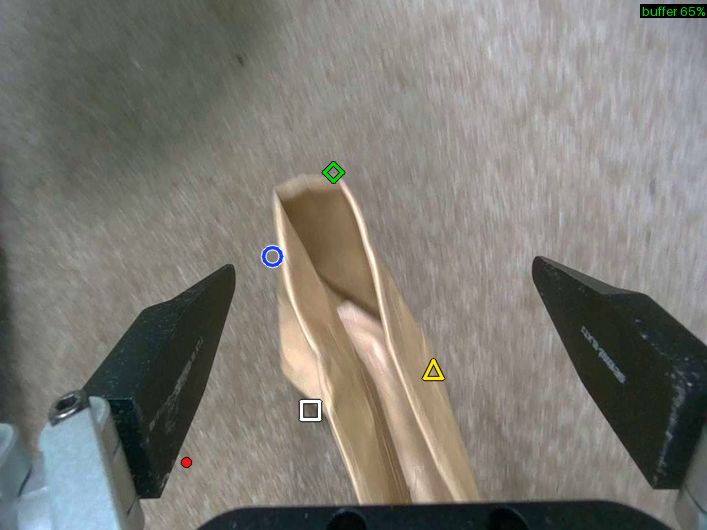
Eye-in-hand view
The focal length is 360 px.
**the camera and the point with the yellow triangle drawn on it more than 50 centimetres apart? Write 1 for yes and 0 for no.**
0

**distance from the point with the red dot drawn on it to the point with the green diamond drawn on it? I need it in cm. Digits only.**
17.1

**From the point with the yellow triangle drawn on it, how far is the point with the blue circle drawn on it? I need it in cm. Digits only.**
12.1

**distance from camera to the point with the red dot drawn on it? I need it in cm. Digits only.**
22.4

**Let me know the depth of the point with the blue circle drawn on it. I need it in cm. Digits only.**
24.7

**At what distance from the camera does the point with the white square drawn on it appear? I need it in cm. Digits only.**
22.8

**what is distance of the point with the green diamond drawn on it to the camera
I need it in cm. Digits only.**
25.1

